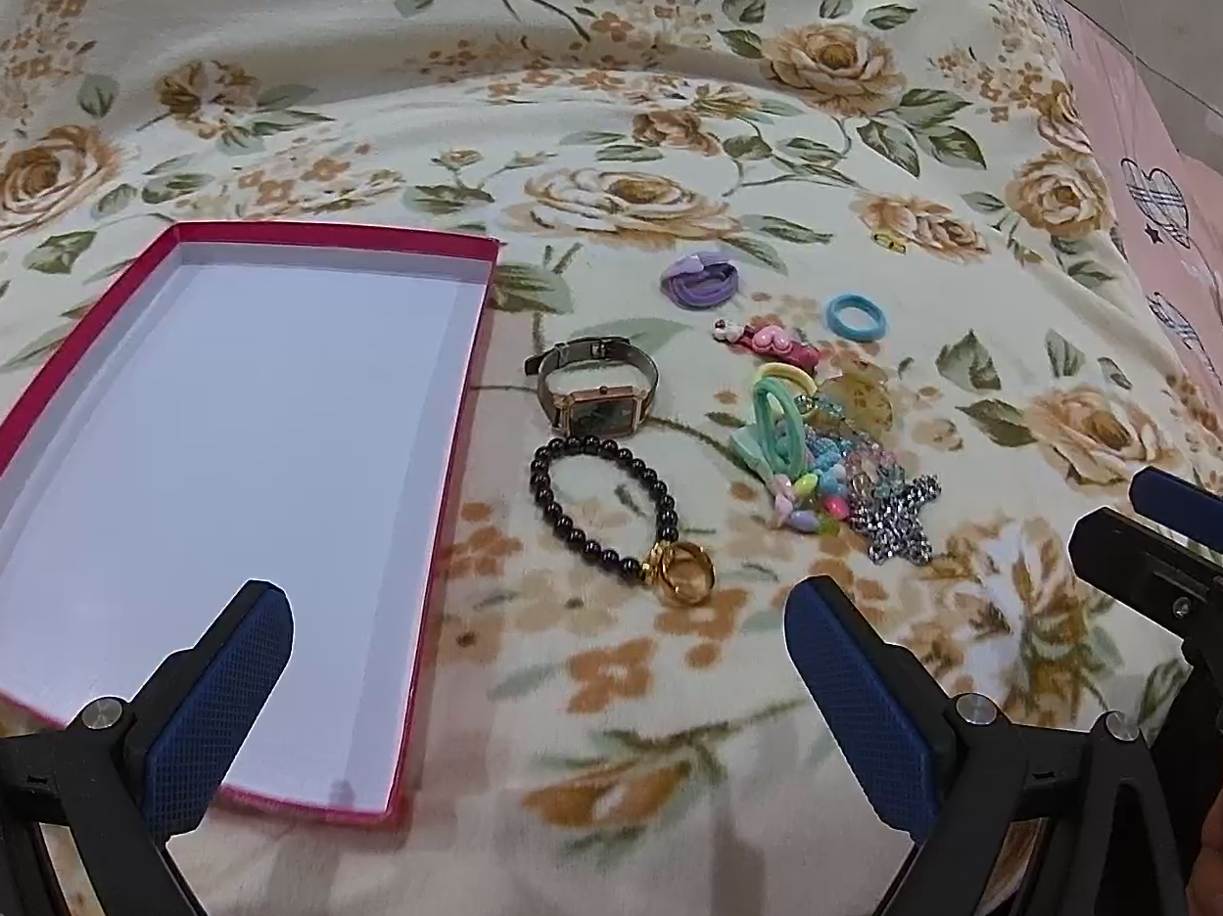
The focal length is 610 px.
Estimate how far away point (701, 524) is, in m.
0.224
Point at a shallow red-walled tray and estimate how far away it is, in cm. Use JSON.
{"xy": [250, 410], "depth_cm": 25.5}
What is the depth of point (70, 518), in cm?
20.0
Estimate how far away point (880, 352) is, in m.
0.309
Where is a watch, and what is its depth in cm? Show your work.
Pixel: (592, 410)
Opposite edges: (538, 387), (656, 387)
Size in the image = 656 − 538 = 118 px
Actual size ≈ 5.5 cm
Distance from the camera = focal length × actual size / size in the image = 610 × 5.5 / 118 = 28.4 cm
